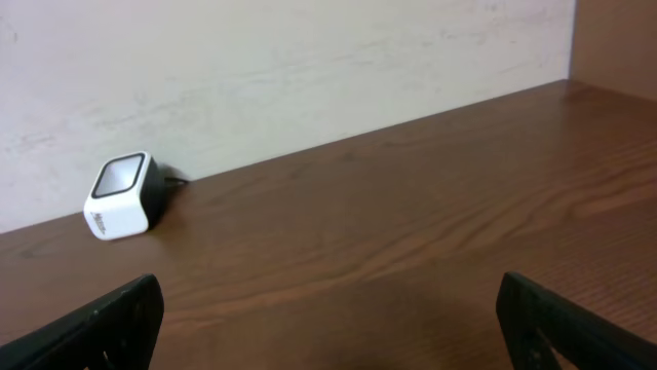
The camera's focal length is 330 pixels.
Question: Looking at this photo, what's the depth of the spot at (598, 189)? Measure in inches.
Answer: About 13.5 inches

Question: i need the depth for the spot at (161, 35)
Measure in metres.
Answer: About 0.496 metres

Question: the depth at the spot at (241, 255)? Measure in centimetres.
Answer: About 39.1 centimetres

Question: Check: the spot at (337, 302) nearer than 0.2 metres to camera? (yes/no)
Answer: No

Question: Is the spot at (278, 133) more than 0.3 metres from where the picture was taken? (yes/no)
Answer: Yes

